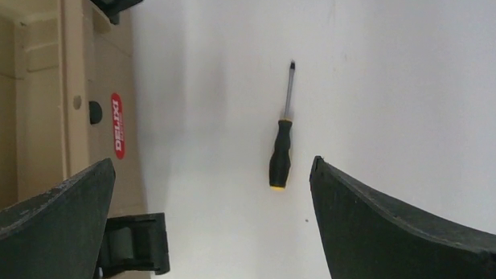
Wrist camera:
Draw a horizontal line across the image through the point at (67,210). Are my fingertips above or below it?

above

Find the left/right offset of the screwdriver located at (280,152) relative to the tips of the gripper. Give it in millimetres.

right 79

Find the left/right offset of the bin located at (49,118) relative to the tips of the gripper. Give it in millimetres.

left 240

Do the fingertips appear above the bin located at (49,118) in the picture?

no

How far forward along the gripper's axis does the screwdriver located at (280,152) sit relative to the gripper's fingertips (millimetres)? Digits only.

150

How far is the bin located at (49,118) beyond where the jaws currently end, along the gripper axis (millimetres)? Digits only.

245

